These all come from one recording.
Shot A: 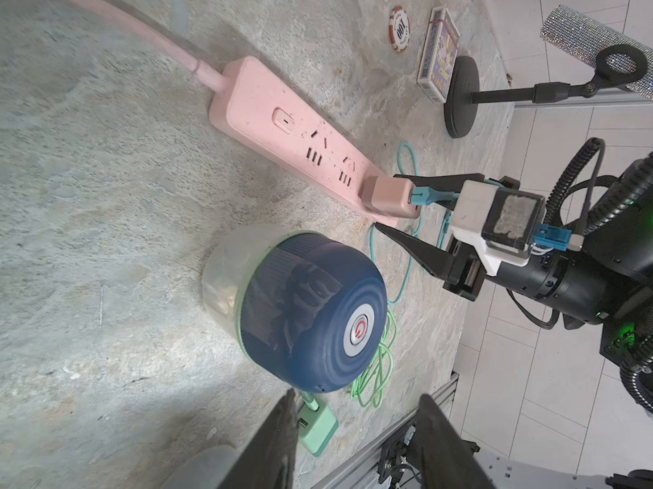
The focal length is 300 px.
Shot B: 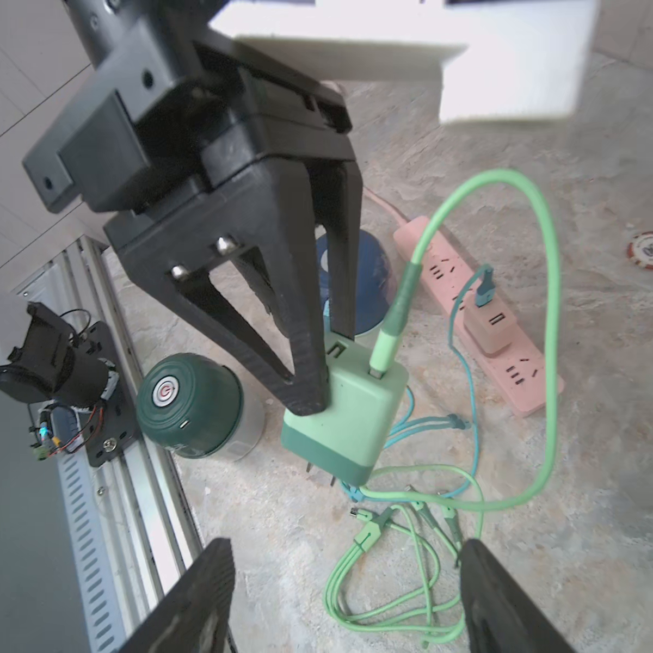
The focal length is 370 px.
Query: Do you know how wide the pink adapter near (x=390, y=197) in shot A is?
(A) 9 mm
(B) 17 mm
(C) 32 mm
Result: C
